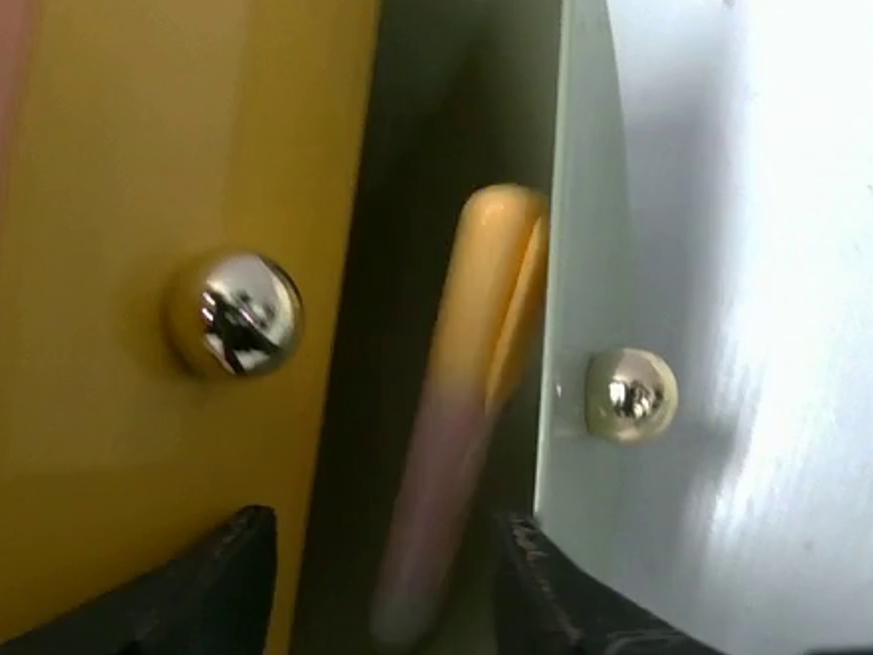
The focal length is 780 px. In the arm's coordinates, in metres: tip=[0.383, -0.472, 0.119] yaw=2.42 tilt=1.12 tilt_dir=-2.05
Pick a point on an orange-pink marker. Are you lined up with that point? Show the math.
Orange-pink marker: at (462, 411)
Going straight down, the gripper lands at: (399, 529)
Error right in the image ≈ 0.014 m
Error up in the image ≈ 0.022 m
Image right, in the arm's axes = (cos(yaw), sin(yaw)) = (cos(2.42), sin(2.42)) = (-0.751, 0.661)
Image up, in the arm's axes = (-sin(yaw), cos(yaw)) = (-0.661, -0.751)
Move = error right × image right + error up × image up = 0.014 × (-0.751, 0.661) + 0.022 × (-0.661, -0.751) = (-0.025, -0.007) m
New position = tip + move = (0.383, -0.472) + (-0.025, -0.007) = (0.358, -0.479) m
Distance to move = √((-0.025)² + (-0.007)²) = 0.026 m
Lined up (within 0.02 m)? 0.026 ≥ 0.02, so no
